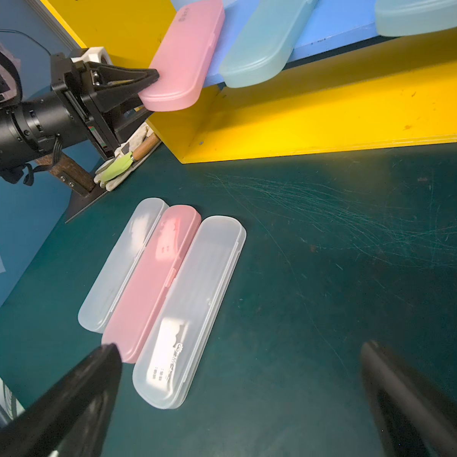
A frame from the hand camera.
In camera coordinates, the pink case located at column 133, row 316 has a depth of 35.9 cm.
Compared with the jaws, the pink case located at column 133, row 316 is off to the left.
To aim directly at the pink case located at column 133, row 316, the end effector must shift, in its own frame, down.
